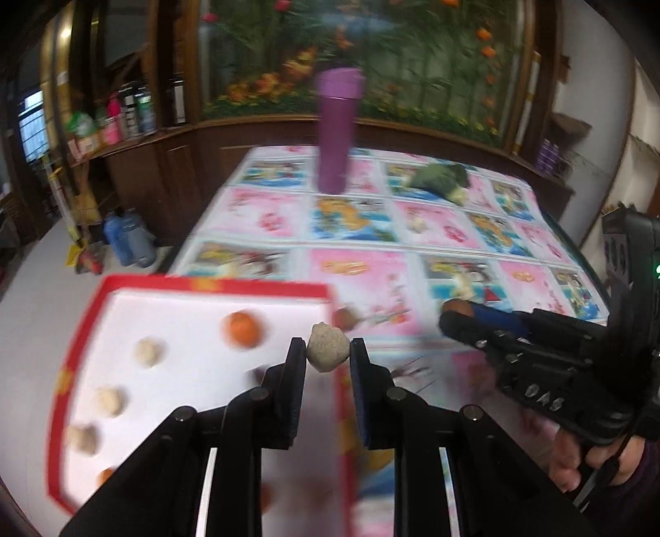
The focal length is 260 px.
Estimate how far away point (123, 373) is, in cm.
16.7
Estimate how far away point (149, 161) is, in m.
1.01
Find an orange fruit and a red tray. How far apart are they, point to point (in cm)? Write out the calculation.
Orange fruit: pixel (242, 329), depth ≈ 19.6 cm
Red tray: pixel (215, 285), depth ≈ 23.4 cm
Difference in the image plane ≈ 5.4 cm
Depth difference = 23.4 − 19.6 = 3.8 cm
Straight-line distance = √(difference in the image plane² + depth difference²) = √(5.4² + 3.8²) = 6.6 cm
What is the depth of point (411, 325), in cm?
25.1
